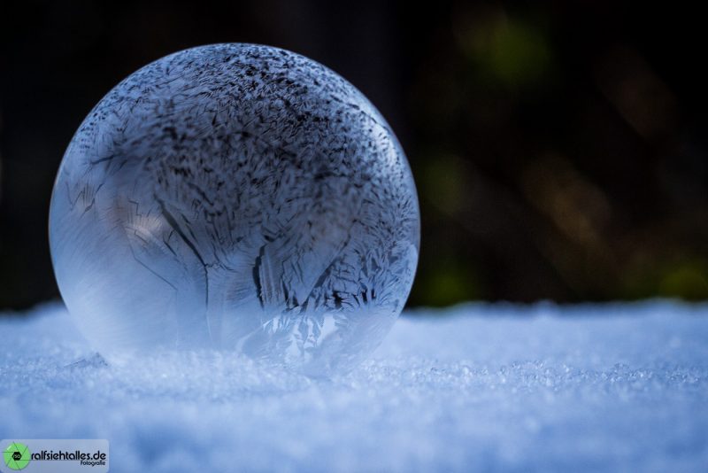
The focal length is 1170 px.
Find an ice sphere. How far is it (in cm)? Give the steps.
Location: (235, 213)
Edges: (52, 195), (419, 229)
Apparent span = sqrt((419 - 52)^2 + (229 - 195)^2) = 369 px
Real span ≈ 4.5 cm
Depth = focal length * real span / apparent span = 1170 * 4.5 / 369 = 14.3 cm
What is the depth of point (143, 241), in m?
0.141
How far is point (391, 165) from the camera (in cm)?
15.2
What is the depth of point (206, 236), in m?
0.140
